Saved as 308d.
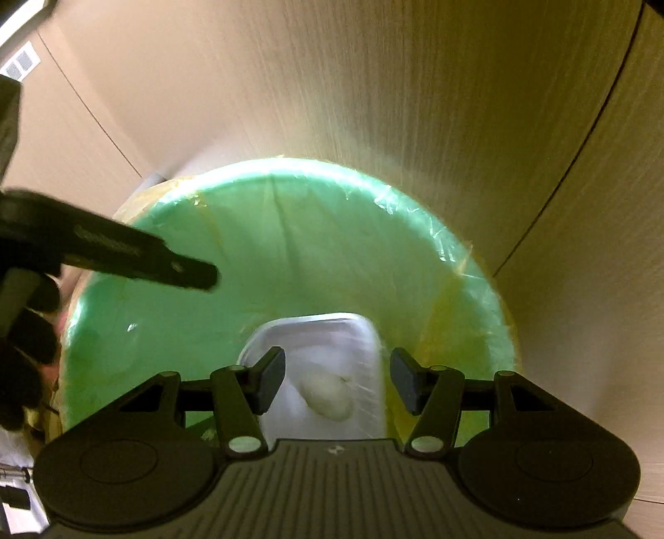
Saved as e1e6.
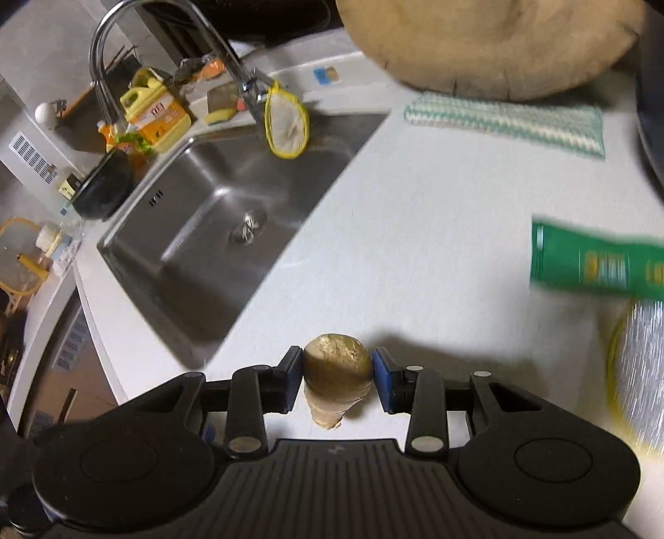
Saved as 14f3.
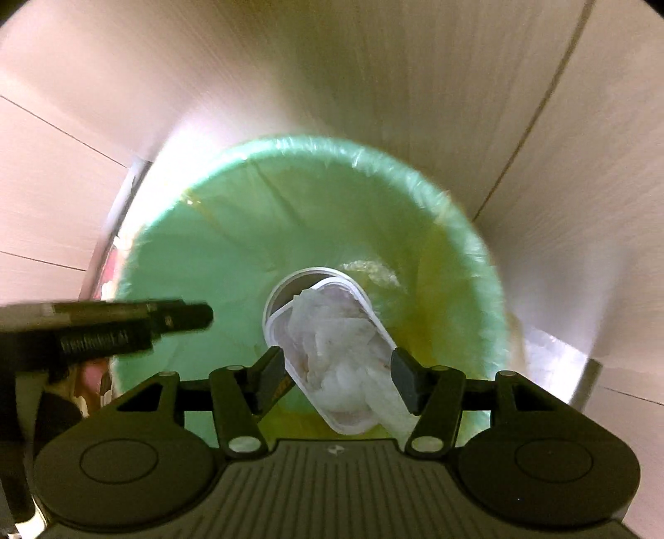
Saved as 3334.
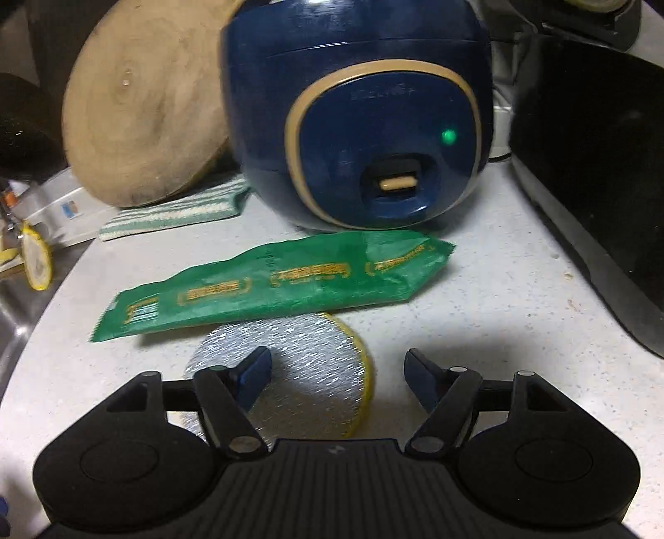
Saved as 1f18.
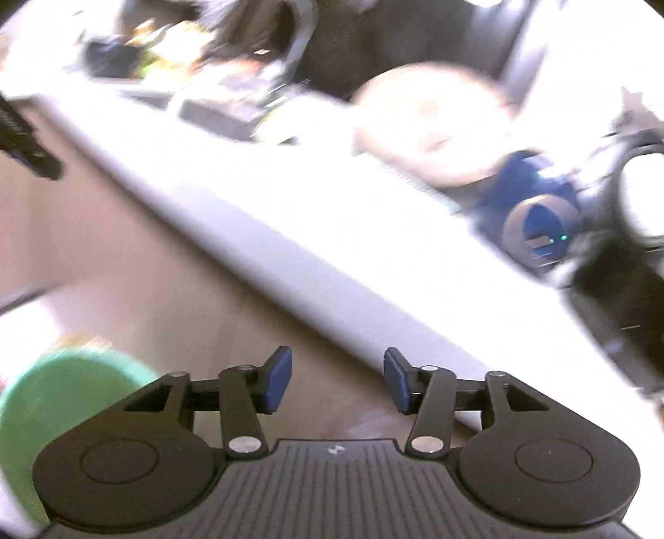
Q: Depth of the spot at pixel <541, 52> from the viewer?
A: Around 486mm.
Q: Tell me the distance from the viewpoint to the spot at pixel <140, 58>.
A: Around 605mm.
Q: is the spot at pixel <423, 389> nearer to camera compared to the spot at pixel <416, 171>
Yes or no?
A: Yes.
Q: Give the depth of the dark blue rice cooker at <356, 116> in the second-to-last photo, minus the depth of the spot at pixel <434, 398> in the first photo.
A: 60mm.
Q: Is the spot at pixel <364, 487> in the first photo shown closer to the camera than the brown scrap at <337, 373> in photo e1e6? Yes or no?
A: Yes.
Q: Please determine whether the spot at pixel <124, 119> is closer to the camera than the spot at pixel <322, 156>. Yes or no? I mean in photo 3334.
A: No.
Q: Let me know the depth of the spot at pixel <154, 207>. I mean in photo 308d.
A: Around 223mm.
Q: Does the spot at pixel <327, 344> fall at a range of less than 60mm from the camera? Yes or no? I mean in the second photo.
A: No.
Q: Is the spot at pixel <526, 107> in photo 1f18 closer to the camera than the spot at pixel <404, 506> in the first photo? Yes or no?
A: No.
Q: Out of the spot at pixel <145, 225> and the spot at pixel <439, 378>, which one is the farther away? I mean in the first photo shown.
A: The spot at pixel <145, 225>.
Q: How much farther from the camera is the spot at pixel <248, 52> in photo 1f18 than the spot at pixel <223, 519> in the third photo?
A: 850mm.
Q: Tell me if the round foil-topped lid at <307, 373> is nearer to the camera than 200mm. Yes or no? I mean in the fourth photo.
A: Yes.
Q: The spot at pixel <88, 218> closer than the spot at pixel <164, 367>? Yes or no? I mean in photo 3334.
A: No.
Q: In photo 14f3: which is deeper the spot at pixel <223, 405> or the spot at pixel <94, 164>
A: The spot at pixel <94, 164>.
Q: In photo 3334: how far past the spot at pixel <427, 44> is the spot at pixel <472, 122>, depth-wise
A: Around 24mm.
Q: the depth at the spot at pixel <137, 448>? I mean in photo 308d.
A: Around 45mm.
